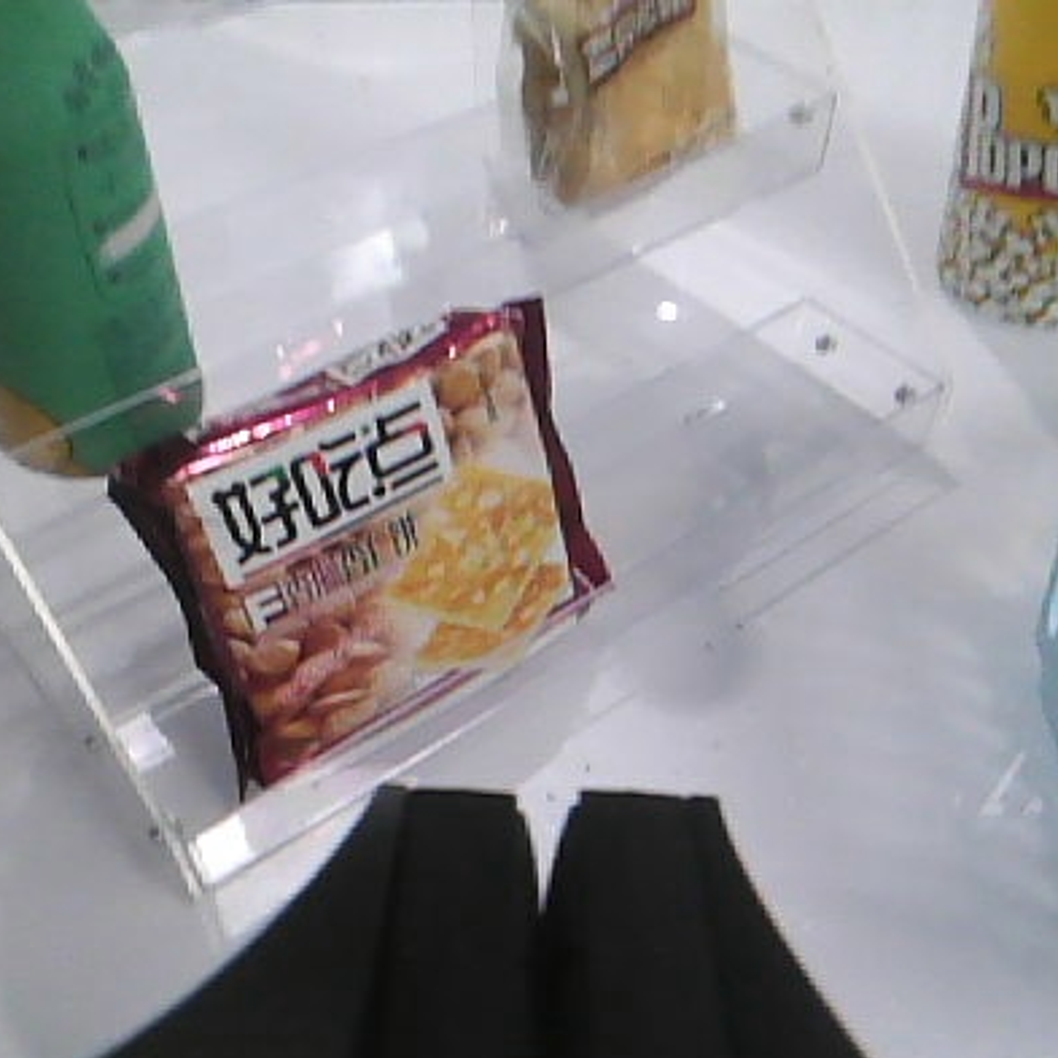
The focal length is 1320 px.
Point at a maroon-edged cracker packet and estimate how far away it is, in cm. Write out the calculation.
Pixel: (370, 537)
Opposite edges: (189, 626), (564, 450)
Apparent size = √((564 − 189)² + (626 − 450)²) = 414 px
Physical size ≈ 13.5 cm
Depth = focal length × physical size ÷ apparent size = 1320 × 13.5 ÷ 414 = 43.0 cm
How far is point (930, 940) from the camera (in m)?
0.40
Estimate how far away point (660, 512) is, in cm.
52.5
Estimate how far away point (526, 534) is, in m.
0.43
